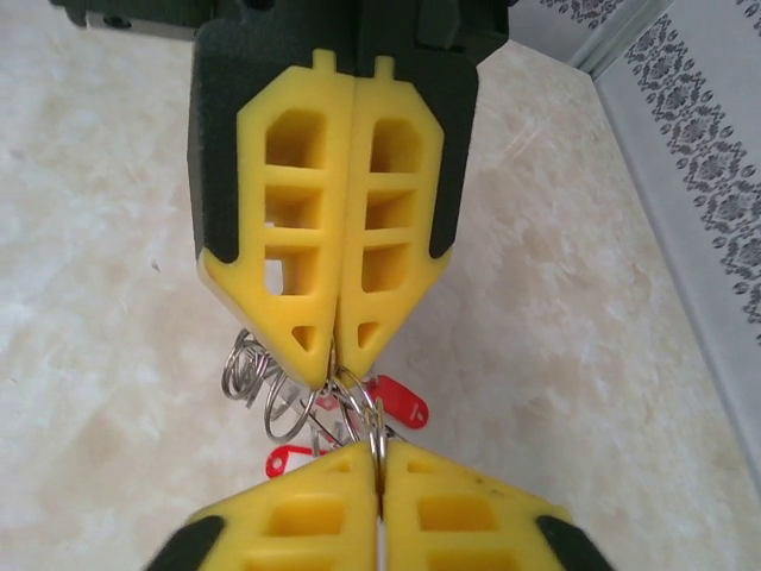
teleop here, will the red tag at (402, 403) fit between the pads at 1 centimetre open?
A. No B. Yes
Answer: A
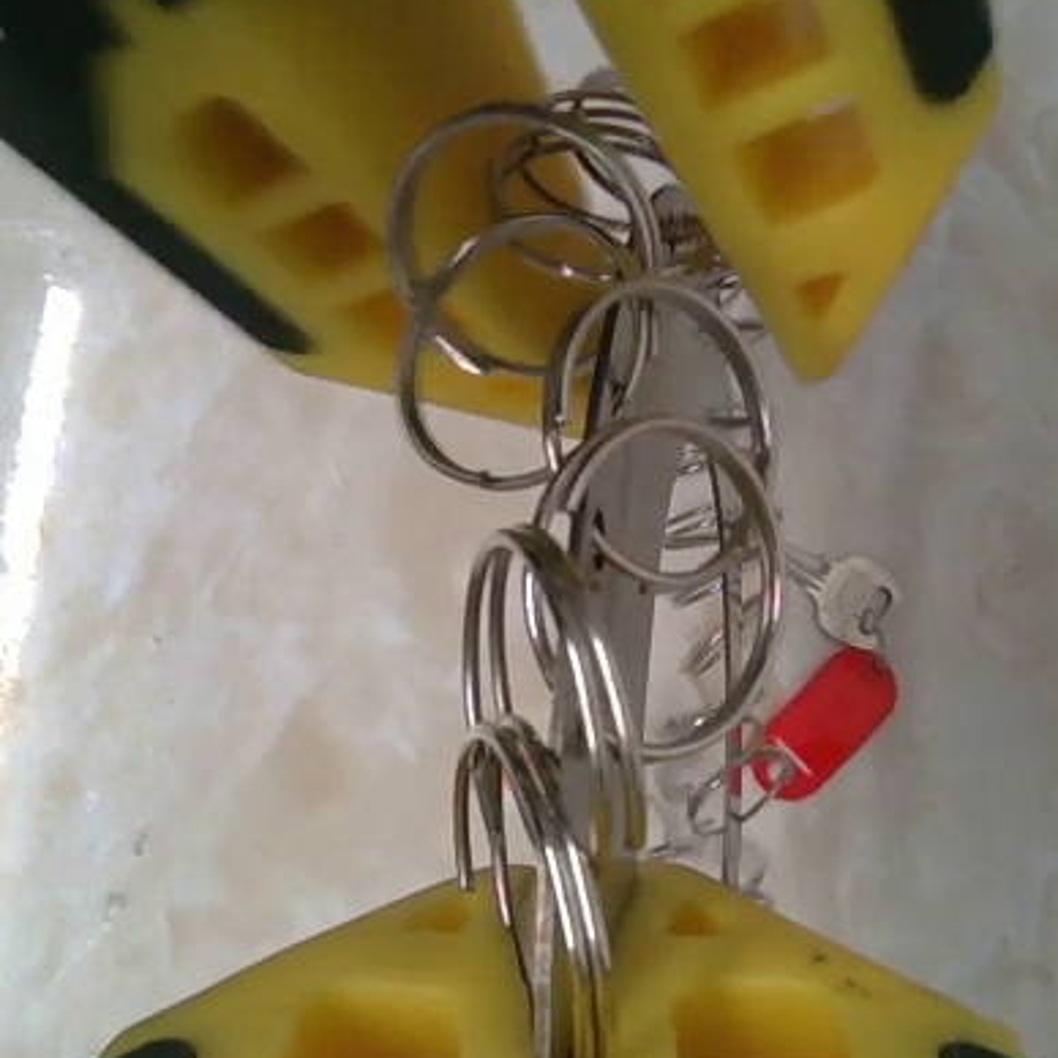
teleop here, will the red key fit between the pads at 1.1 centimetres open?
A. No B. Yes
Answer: A
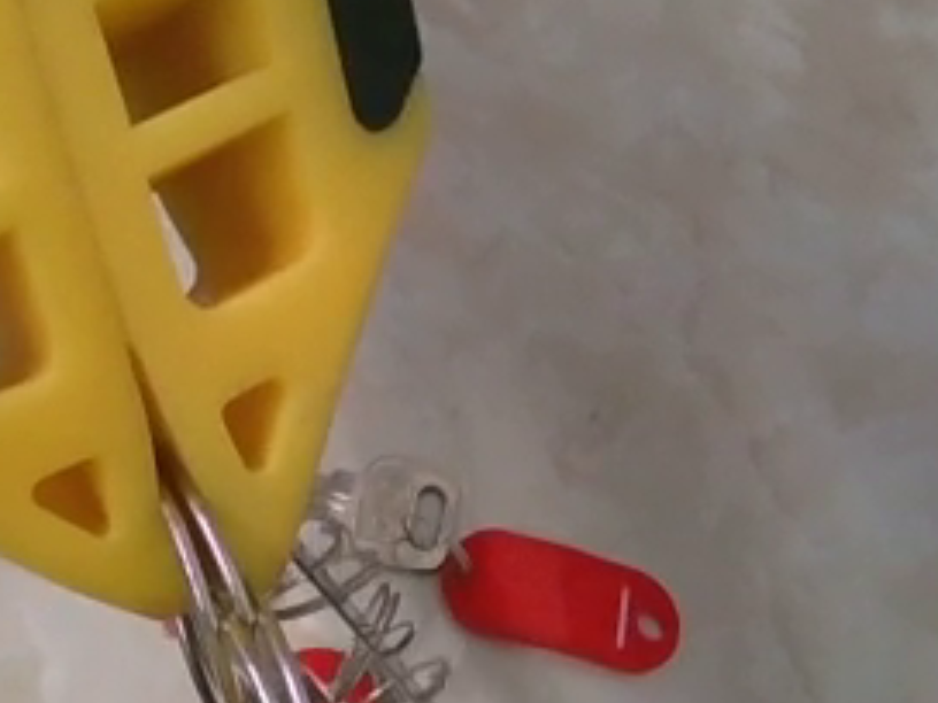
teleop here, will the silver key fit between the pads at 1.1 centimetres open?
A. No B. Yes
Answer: A
